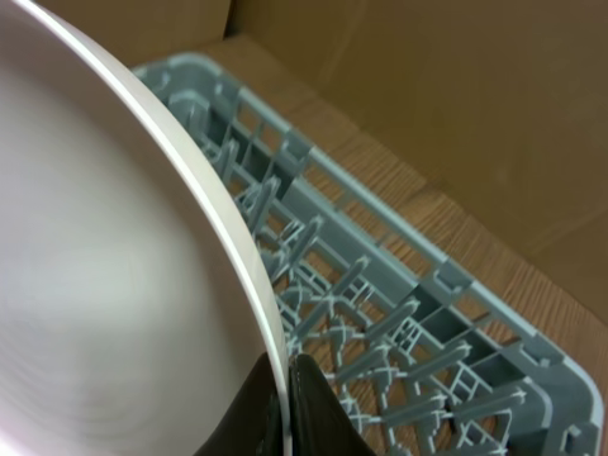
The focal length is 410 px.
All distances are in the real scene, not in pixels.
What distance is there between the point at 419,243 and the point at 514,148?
233 mm

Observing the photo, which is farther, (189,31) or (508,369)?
(189,31)

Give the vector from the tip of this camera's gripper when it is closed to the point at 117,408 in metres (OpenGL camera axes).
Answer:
(-0.062, -0.030, -0.047)

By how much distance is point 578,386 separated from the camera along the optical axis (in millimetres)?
348

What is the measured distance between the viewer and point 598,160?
462 millimetres

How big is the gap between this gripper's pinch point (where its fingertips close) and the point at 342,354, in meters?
0.30

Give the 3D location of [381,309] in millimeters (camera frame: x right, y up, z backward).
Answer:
(79, -83, -423)

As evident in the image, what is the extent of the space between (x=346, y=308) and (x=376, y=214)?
9.5cm

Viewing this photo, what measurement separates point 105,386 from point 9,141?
3.42 inches

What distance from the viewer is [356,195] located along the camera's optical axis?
385 mm

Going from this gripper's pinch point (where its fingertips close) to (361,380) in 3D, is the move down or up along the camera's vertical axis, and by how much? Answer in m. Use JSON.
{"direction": "down", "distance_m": 0.100}

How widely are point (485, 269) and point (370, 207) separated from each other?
0.782 ft

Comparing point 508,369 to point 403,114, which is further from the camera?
point 403,114

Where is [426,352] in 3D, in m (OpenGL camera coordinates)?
(0.121, -0.124, -0.414)

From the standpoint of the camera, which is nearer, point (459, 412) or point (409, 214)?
point (459, 412)

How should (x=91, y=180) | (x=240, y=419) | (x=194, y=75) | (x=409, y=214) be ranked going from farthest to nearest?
1. (x=409, y=214)
2. (x=194, y=75)
3. (x=91, y=180)
4. (x=240, y=419)

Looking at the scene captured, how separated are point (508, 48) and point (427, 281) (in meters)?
0.28

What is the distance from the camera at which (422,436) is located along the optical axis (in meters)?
0.35

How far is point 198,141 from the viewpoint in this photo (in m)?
0.46

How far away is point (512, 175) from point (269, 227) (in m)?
0.32

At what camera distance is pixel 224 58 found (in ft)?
1.98

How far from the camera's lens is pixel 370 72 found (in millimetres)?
571

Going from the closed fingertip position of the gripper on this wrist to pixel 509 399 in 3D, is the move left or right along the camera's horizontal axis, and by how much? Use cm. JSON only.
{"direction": "right", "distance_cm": 17.0}

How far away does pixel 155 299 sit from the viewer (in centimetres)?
12.4

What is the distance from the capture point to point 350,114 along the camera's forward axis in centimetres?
62.0

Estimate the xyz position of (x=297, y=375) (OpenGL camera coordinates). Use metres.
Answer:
(-0.001, -0.029, -0.080)

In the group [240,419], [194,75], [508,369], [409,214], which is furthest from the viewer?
[409,214]
